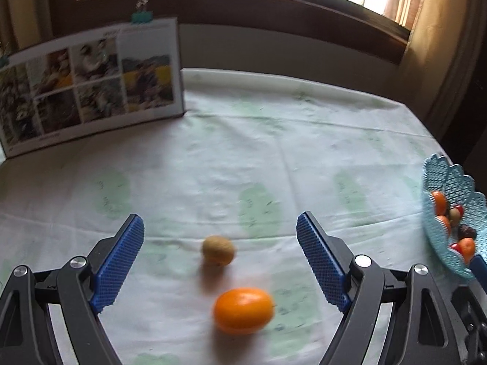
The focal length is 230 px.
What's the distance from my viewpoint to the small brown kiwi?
Around 0.165 m.

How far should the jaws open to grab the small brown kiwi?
Best guess: 0.027 m.

